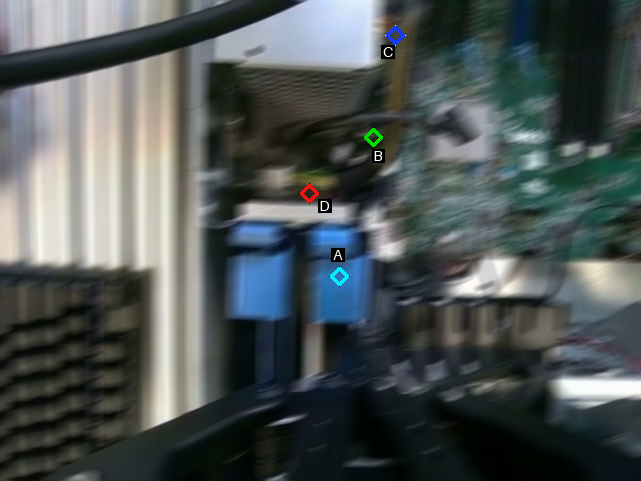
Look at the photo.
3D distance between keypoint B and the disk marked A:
6.2 inches.
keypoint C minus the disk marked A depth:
1.8 inches.
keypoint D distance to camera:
9.1 inches.
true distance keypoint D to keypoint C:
3.8 inches.
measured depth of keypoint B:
11.2 inches.
